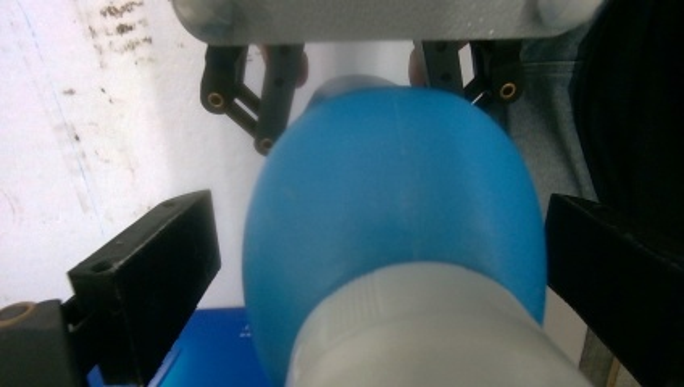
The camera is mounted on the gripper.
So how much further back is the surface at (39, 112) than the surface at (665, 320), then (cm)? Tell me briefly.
In this image, the surface at (39, 112) is behind the surface at (665, 320) by roughly 18.3cm.

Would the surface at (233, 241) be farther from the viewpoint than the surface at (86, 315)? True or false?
true

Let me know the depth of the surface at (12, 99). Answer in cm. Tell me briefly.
The camera sees the surface at (12, 99) at a depth of 24.2cm.

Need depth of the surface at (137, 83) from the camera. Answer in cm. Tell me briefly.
Along the camera's viewing axis, the surface at (137, 83) is 24.0cm out.

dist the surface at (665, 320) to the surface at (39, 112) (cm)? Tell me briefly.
The surface at (39, 112) lies at a distance from the surface at (665, 320) of about 33.6cm.

